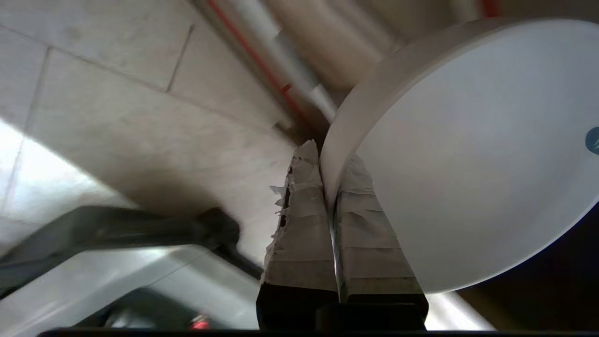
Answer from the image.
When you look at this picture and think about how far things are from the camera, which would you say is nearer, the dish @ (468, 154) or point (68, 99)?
The dish @ (468, 154)
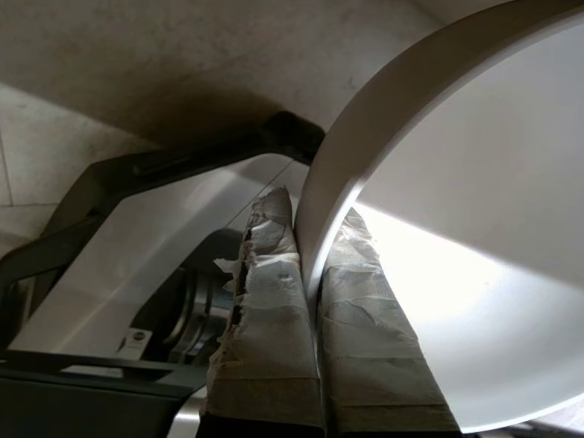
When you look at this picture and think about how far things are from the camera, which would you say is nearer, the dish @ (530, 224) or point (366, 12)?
The dish @ (530, 224)
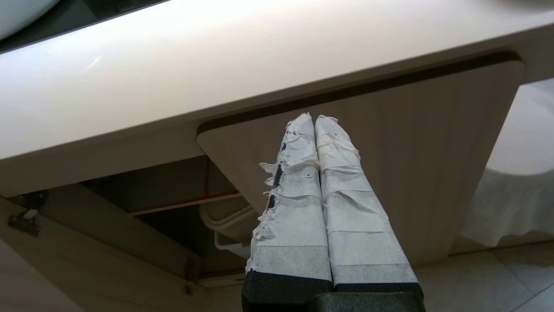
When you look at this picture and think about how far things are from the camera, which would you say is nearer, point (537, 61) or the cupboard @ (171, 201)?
Point (537, 61)
